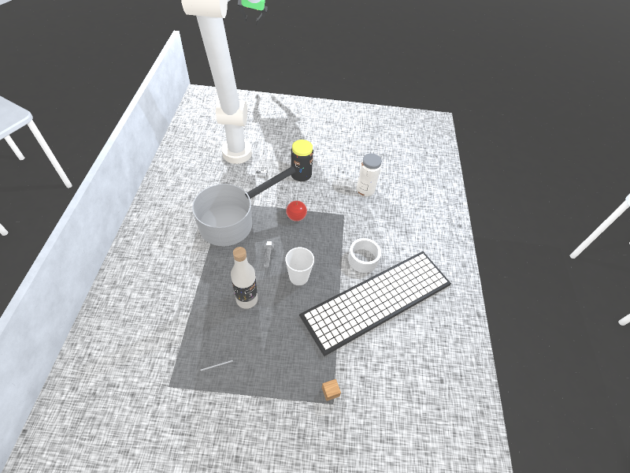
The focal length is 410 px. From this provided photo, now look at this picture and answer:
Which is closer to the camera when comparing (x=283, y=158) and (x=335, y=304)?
(x=335, y=304)

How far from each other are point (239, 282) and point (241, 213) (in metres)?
0.36

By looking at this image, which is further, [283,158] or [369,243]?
[283,158]

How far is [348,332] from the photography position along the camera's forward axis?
1.07 metres

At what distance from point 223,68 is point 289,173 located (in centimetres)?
34.8

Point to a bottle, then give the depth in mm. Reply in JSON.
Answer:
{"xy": [243, 280], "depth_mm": 992}

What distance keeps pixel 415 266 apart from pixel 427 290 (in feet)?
0.27

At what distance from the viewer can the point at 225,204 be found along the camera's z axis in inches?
51.79

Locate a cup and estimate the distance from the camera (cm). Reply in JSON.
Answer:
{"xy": [299, 262], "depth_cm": 116.6}

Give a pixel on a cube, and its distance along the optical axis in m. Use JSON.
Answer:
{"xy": [331, 389], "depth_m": 0.961}

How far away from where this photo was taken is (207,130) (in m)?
1.53

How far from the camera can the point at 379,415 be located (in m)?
0.97

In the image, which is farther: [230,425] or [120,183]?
[120,183]

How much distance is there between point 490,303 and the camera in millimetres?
1921

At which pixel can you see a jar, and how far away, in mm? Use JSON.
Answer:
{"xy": [368, 174], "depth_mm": 1291}

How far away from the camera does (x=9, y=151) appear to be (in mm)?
2316

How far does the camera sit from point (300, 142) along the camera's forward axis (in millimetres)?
1324

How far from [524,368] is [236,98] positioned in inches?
62.43

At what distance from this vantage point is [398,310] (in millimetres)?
1116

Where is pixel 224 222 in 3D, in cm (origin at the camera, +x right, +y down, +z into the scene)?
(-28.5, -4.3, 127.2)

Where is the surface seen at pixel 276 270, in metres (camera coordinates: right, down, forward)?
(-0.114, 0.100, 1.185)
